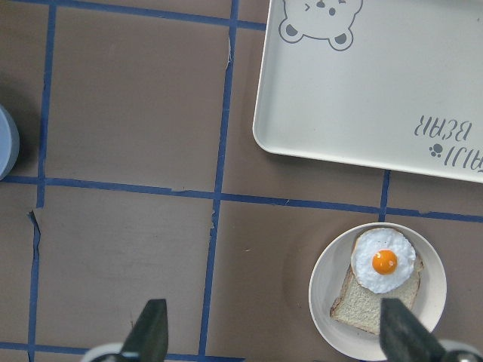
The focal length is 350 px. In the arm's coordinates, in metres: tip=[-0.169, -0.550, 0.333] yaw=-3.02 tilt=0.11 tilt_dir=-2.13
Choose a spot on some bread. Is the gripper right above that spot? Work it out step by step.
Bread: at (356, 308)
Where the gripper would land: (237, 217)
Error right in the image: about 0.166 m
Error up in the image: about -0.133 m
Image right, in the arm's axes = (cos(yaw), sin(yaw)) = (cos(-3.02), sin(-3.02)) = (-0.993, -0.121)
Image up, in the arm's axes = (-sin(yaw), cos(yaw)) = (0.121, -0.993)
Move = error right * image right + error up * image up = 0.166 * (-0.993, -0.121) + (-0.133) * (0.121, -0.993) = (-0.181, 0.112) m
New position = tip + move = (-0.169, -0.550) + (-0.181, 0.112) = (-0.350, -0.438) m
Length of the move = sqrt((-0.181)^2 + 0.112^2) = 0.213 m
Lined up (within 0.02 m)? 0.213 >= 0.02, so no
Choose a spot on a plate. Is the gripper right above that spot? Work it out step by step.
Plate: at (359, 345)
Where the gripper would land: (237, 217)
Error right in the image: about 0.174 m
Error up in the image: about -0.191 m
Image right, in the arm's axes = (cos(yaw), sin(yaw)) = (cos(-3.02), sin(-3.02)) = (-0.993, -0.121)
Image up, in the arm's axes = (-sin(yaw), cos(yaw)) = (0.121, -0.993)
Move = error right * image right + error up * image up = 0.174 * (-0.993, -0.121) + (-0.191) * (0.121, -0.993) = (-0.196, 0.169) m
New position = tip + move = (-0.169, -0.550) + (-0.196, 0.169) = (-0.365, -0.381) m
Length of the move = sqrt((-0.196)^2 + 0.169^2) = 0.259 m
Lined up (within 0.02 m)? 0.259 >= 0.02, so no
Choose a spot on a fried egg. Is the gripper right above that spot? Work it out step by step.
Fried egg: at (383, 256)
Where the gripper would land: (237, 217)
Error right in the image: about 0.197 m
Error up in the image: about -0.055 m
Image right, in the arm's axes = (cos(yaw), sin(yaw)) = (cos(-3.02), sin(-3.02)) = (-0.993, -0.121)
Image up, in the arm's axes = (-sin(yaw), cos(yaw)) = (0.121, -0.993)
Move = error right * image right + error up * image up = 0.197 * (-0.993, -0.121) + (-0.055) * (0.121, -0.993) = (-0.202, 0.031) m
New position = tip + move = (-0.169, -0.550) + (-0.202, 0.031) = (-0.371, -0.519) m
Length of the move = sqrt((-0.202)^2 + 0.031^2) = 0.204 m
Lined up (within 0.02 m)? 0.204 >= 0.02, so no
